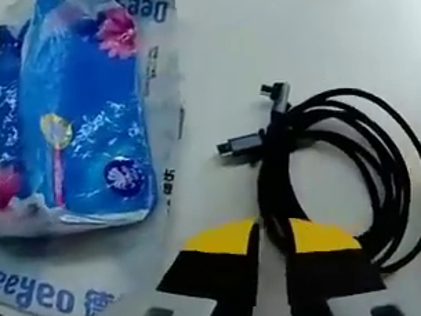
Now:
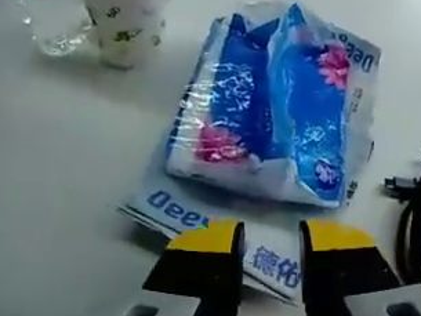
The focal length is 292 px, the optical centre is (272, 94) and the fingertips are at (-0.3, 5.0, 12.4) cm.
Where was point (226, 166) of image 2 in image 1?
[9, 215]
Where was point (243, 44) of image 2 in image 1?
[13, 56]
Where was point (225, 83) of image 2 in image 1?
out of view
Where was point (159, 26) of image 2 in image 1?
out of view
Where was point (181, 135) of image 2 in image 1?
out of view
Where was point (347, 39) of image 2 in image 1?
out of view
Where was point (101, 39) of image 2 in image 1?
out of view
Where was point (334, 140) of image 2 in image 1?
[128, 127]
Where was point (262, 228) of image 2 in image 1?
[85, 267]
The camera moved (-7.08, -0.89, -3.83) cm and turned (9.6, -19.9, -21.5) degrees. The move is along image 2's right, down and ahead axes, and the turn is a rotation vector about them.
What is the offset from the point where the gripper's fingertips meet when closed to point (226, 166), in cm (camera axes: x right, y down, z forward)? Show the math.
In image 1: (9, 215)
Lens distortion: too large to triangulate
Depth by eye ≈ 14.5 cm
Right of the camera = (x - centre x) * depth / focal length = (226 - 272) * 14.5 / 292 = -2.3 cm
Down from the camera = (y - centre y) * depth / focal length = (166 - 94) * 14.5 / 292 = 3.6 cm
Offset = (right, down, depth) - fingertips = (-2.3, 3.6, 14.5) - (-0.3, 5.0, 12.4) = (-2.0, -1.4, 2.1) cm
Between the fingers? no
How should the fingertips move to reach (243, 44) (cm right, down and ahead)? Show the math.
In image 1: (13, 56)
Lens distortion: too large to triangulate
Depth by eye ≈ 21.0 cm
Right of the camera = (x - centre x) * depth / focal length = (243 - 272) * 21.0 / 292 = -2.1 cm
Down from the camera = (y - centre y) * depth / focal length = (44 - 94) * 21.0 / 292 = -3.6 cm
Offset = (right, down, depth) - fingertips = (-2.1, -3.6, 21.0) - (-0.3, 5.0, 12.4) = (-1.8, -8.6, 8.6) cm
Between the fingers? no
